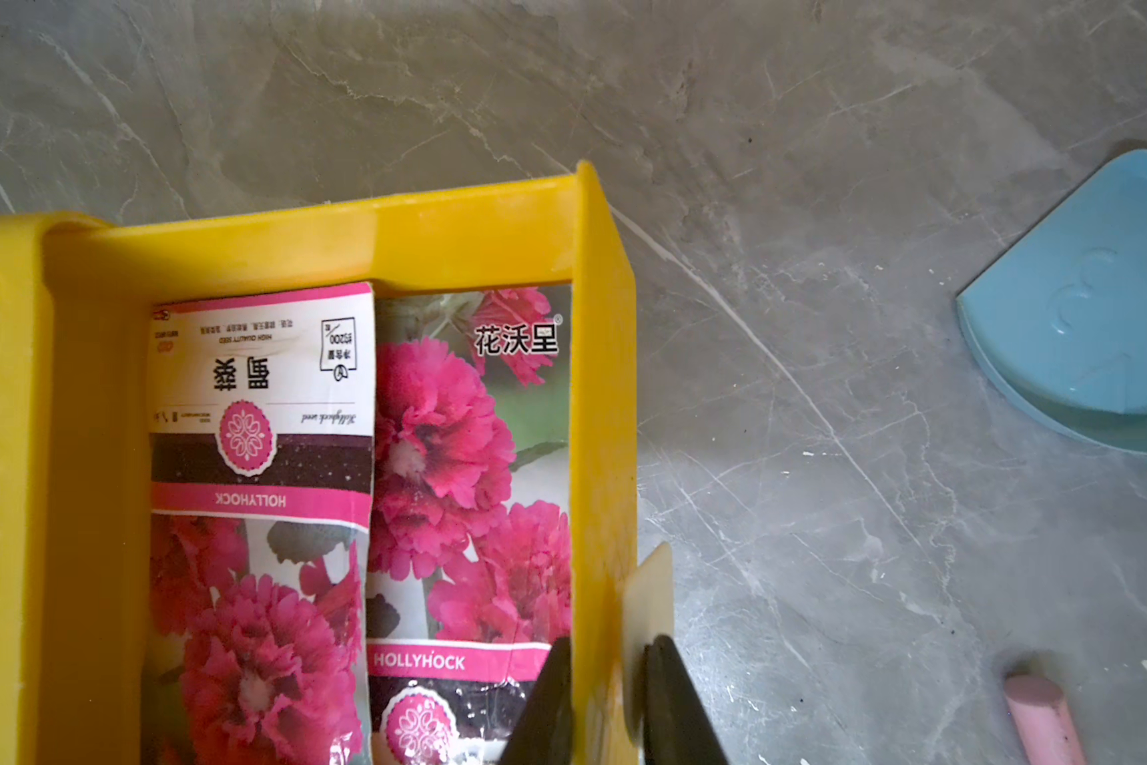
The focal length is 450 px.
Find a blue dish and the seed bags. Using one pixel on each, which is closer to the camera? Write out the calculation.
Blue dish: pixel (1113, 304), depth ≈ 25.2 cm
Seed bags: pixel (436, 472), depth ≈ 15.6 cm
Compare the depths: 15.6 < 25.2
Closer to the camera: seed bags
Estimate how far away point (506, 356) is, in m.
0.155
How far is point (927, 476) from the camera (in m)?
0.269
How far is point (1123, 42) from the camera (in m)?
0.255
